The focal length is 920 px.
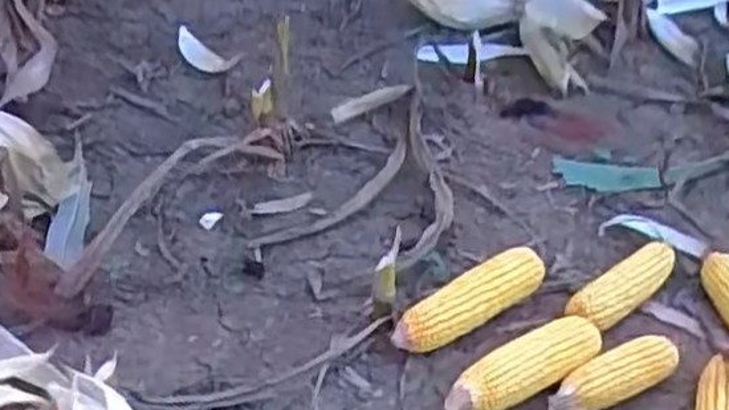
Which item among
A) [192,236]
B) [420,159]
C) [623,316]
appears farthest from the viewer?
[420,159]

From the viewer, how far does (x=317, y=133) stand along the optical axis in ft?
4.483

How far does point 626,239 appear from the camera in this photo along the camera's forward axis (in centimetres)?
119.5

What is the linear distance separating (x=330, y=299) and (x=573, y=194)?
0.384 metres

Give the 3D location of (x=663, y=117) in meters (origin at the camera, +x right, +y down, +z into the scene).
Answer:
(0.477, -0.140, 1.496)

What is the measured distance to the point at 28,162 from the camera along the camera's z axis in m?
1.118

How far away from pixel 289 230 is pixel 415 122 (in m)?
0.339

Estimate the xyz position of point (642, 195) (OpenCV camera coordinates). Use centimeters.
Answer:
(38.3, -1.3, 129.1)

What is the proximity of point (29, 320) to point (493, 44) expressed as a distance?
94.9 cm

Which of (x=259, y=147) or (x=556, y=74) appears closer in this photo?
(x=259, y=147)

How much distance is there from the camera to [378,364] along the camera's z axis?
99.0 centimetres

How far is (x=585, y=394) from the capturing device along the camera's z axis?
3.182 ft

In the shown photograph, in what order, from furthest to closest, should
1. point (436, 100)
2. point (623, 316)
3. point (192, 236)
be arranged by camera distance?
point (436, 100), point (192, 236), point (623, 316)

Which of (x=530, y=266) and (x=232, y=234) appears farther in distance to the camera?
(x=232, y=234)

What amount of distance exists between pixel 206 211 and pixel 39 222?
226mm

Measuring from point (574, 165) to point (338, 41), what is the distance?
588mm

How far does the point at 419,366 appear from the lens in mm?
986

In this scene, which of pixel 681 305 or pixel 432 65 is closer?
pixel 681 305

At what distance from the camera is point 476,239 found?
1197 millimetres

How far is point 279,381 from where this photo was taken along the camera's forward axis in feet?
3.080

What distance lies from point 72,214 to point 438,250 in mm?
477

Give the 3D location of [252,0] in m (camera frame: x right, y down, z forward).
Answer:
(-0.231, -0.421, 1.885)

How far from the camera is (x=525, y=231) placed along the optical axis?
3.887 feet
